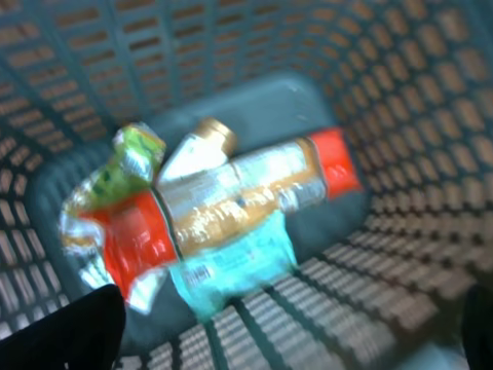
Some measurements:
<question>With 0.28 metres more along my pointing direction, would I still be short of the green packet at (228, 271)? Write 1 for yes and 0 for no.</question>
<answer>0</answer>
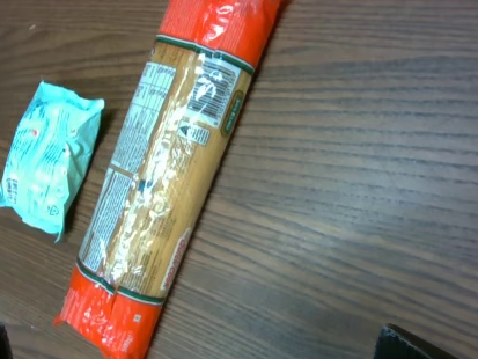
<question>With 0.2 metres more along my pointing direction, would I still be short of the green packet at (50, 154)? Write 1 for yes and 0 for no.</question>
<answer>1</answer>
